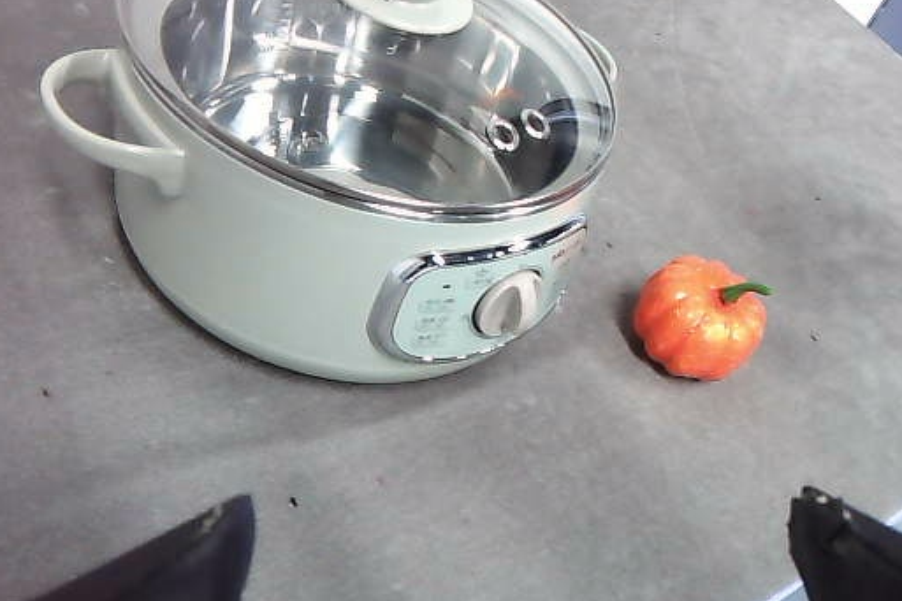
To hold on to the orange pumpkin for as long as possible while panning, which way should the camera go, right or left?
Right
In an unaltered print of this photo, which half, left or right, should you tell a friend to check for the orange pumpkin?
Right
